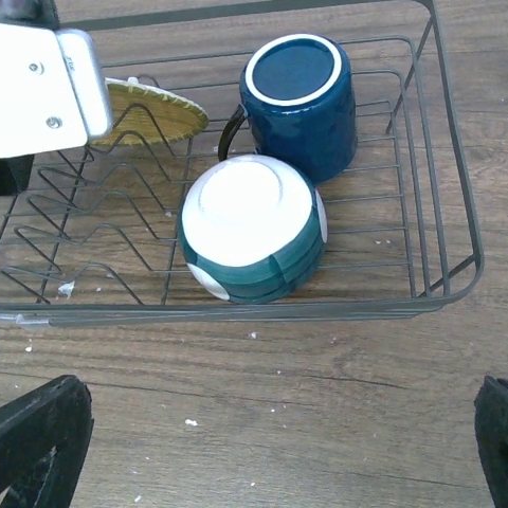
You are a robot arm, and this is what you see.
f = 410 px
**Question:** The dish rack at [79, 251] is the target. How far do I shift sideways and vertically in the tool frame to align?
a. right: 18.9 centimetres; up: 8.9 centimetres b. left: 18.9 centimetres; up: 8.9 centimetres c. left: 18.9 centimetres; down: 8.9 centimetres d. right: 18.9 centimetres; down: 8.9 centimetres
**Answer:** c

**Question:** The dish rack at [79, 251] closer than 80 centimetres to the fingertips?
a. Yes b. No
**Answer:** a

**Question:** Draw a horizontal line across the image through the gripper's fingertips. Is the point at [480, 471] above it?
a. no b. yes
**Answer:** a

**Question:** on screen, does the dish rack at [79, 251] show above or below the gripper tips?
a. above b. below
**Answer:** a

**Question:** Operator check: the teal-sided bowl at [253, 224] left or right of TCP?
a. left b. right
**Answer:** a

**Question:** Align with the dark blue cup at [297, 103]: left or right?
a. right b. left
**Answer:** a

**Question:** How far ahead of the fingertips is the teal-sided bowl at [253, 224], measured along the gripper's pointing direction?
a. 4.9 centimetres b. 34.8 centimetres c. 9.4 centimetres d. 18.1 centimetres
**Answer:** d

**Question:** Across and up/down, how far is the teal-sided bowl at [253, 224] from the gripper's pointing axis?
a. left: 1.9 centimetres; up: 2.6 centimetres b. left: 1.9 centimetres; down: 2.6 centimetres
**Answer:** b

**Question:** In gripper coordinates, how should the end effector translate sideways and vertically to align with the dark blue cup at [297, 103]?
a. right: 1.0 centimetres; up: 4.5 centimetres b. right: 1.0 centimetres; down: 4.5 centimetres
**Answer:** a

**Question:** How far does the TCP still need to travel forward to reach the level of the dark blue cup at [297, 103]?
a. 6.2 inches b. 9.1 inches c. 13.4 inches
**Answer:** b

